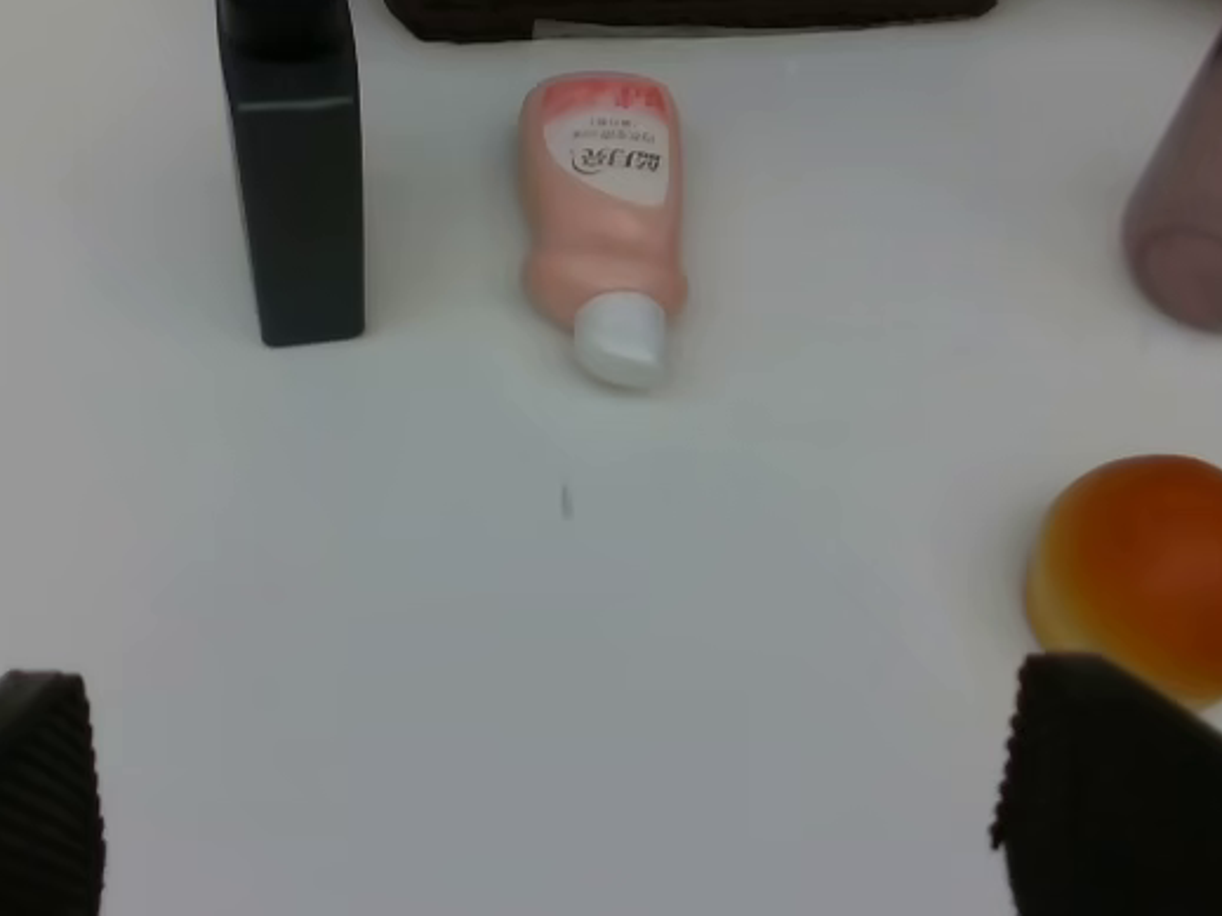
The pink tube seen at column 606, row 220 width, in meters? Around 0.048 m, I'd say.
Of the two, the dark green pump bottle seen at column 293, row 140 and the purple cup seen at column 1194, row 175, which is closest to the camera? The dark green pump bottle, it seems.
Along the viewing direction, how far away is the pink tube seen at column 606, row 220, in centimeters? 44.5 cm.
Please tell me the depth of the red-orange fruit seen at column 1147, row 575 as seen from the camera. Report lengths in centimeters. The red-orange fruit seen at column 1147, row 575 sits about 36.2 cm away.
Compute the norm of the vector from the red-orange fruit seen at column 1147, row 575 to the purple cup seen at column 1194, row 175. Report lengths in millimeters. About 152 mm, straight-line.
